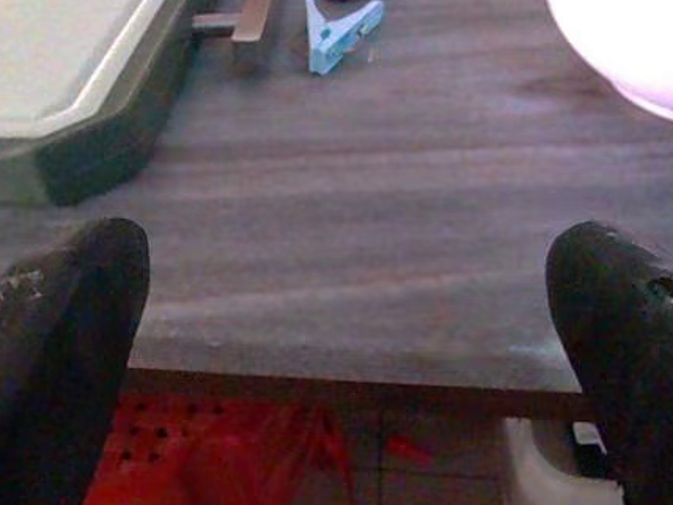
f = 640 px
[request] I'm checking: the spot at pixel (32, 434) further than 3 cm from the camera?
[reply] yes
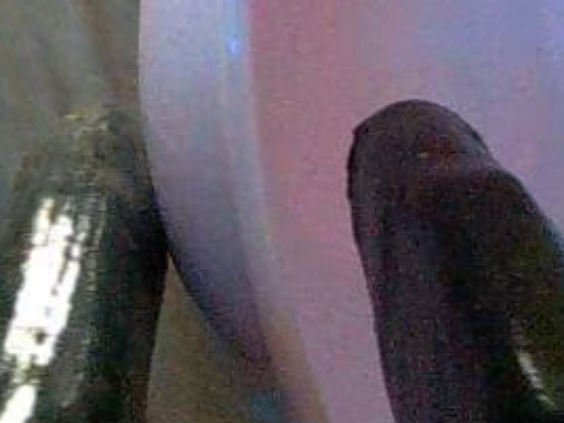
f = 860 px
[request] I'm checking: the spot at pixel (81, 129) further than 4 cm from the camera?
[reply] yes
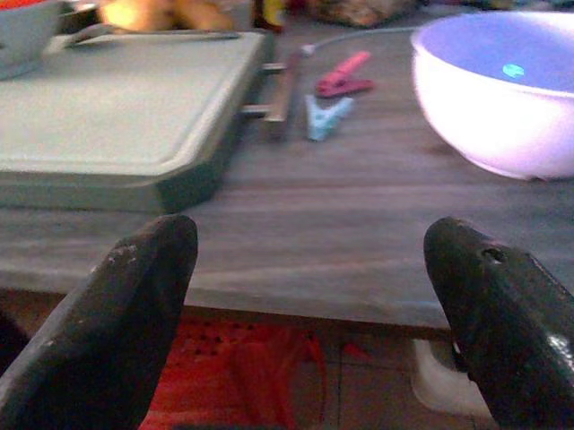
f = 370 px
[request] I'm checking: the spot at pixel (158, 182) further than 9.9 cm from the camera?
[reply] yes
